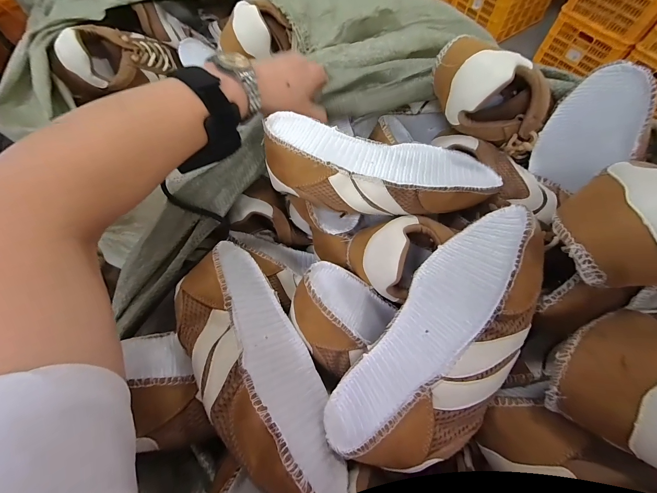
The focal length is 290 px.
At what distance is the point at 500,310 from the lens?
0.193 metres

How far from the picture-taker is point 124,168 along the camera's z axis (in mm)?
197

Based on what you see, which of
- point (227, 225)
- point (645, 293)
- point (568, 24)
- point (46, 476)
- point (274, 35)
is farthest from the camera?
point (568, 24)

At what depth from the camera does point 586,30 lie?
1.577 metres

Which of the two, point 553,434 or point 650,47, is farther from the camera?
point 650,47

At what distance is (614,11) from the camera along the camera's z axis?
56.42 inches

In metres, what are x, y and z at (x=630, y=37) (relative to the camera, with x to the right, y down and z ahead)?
(1.524, -1.057, 1.477)

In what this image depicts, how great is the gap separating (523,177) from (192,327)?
0.349 metres

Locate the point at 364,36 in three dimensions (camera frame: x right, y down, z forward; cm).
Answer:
(5.6, -32.7, 45.5)

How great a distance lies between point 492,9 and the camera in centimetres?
184.2

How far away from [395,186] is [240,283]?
0.171 metres

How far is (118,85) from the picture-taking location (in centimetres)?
47.5

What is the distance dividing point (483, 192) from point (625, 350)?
0.488 ft

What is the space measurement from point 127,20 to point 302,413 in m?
0.650

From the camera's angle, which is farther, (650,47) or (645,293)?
(650,47)

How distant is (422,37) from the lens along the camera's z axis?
1.189 ft

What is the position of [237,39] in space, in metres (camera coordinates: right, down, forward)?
(-0.119, -0.269, 0.380)

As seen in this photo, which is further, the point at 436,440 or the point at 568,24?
the point at 568,24

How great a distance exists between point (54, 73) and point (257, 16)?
0.321 meters

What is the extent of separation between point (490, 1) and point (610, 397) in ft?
8.109

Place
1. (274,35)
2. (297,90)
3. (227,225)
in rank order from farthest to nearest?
(274,35) → (227,225) → (297,90)

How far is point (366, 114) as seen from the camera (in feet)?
1.167

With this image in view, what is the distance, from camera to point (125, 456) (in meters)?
0.142
